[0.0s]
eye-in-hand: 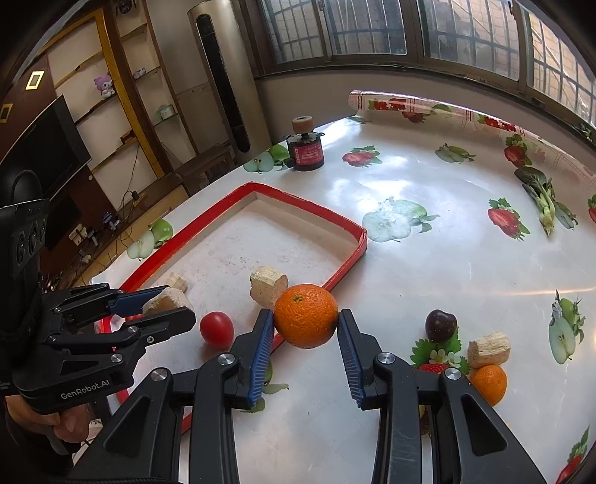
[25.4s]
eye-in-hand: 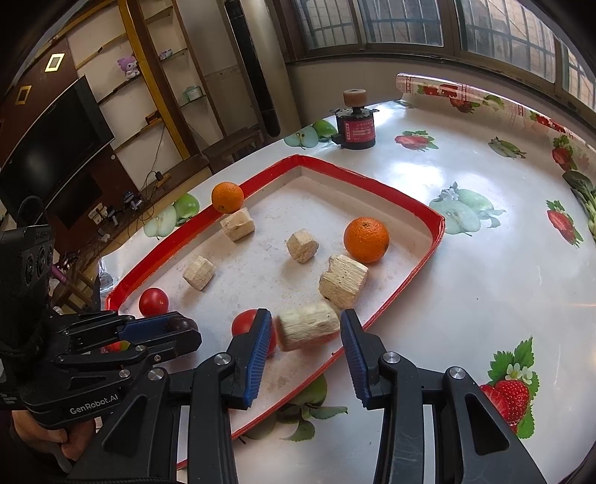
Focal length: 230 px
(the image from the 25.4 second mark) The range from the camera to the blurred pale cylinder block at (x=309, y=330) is 4.9 inches.
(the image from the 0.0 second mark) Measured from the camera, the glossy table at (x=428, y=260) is 8.5 inches away.
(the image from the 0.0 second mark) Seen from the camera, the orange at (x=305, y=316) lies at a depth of 4.4 inches.
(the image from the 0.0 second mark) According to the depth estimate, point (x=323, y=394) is 6.2 inches from the camera.
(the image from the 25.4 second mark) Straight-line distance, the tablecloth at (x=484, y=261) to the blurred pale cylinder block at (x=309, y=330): 6.5 inches.
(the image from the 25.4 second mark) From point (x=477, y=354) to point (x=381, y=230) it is 4.7 inches.
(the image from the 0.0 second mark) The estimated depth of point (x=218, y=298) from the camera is 9.2 inches.
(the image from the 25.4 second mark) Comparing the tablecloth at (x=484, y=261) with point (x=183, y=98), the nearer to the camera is the tablecloth at (x=484, y=261).
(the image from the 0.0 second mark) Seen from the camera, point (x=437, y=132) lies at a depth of 15.9 inches.
